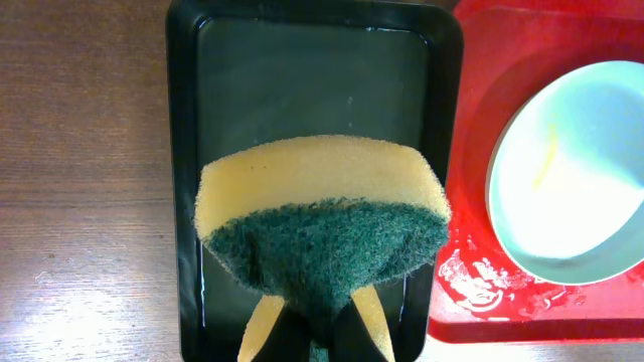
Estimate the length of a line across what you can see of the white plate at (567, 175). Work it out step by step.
Real size ≈ 18.5 cm
Edges: (565, 74), (565, 284)
Size in the image = 284 − 74 = 210 px
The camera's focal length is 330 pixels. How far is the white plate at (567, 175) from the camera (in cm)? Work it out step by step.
Depth = focal length × real size ÷ size in the image = 330 × 18.5 ÷ 210 = 29.1 cm
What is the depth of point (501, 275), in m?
0.30
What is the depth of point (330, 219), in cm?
6.4
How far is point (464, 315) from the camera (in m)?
0.31
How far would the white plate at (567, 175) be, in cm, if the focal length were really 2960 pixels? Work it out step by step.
Depth = focal length × real size ÷ size in the image = 2960 × 18.5 ÷ 210 = 260.8 cm
